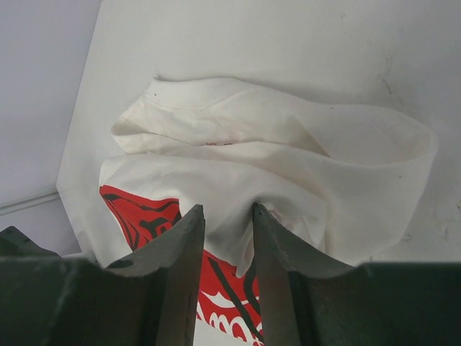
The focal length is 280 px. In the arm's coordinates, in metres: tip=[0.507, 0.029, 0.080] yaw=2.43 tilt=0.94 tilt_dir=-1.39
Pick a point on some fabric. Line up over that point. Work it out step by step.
Fabric: at (243, 165)
Going straight down, the gripper lands at: (228, 209)
Error right in the image ≈ -0.014 m (measured parallel to the ground, though from here the point appears right of the landing spot)
Error up in the image ≈ 0.015 m
Image right, in the arm's axes = (cos(yaw), sin(yaw)) = (cos(2.43), sin(2.43)) = (-0.757, 0.653)
Image up, in the arm's axes = (-sin(yaw), cos(yaw)) = (-0.653, -0.757)
Move = error right * image right + error up * image up = -0.014 * (-0.757, 0.653) + 0.015 * (-0.653, -0.757) = (0.001, -0.020) m
Goal = tip + move = (0.507, 0.029) + (0.001, -0.020) = (0.508, 0.009) m
Distance to move = sqrt(0.001^2 + (-0.020)^2) = 0.02002 m
Lined up before the move (within 0.02 m)? 0.02002 >= 0.02, so no
